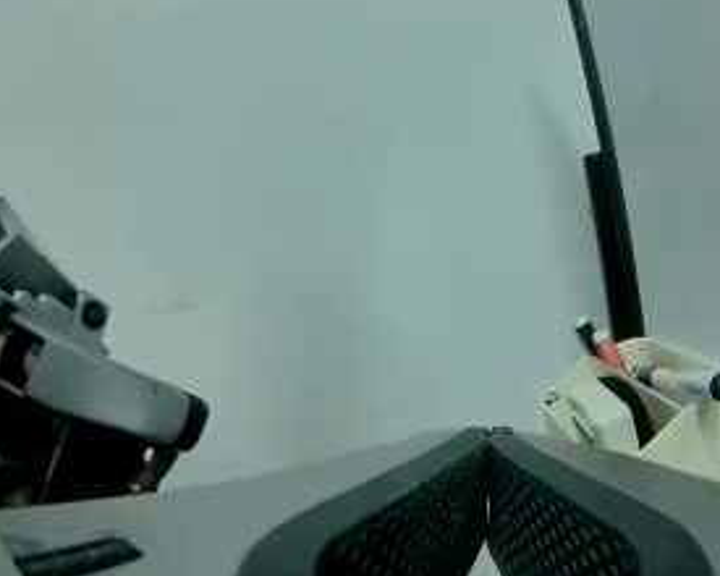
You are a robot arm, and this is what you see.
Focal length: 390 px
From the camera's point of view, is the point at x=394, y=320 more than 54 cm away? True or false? true
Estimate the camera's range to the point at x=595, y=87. 26 cm
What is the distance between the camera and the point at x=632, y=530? 5 cm
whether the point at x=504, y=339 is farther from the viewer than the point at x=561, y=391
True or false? true
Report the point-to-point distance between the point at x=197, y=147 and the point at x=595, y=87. 71 cm
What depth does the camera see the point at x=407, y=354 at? 76 cm
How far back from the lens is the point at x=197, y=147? 75 cm
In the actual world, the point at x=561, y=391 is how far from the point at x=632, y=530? 27 cm
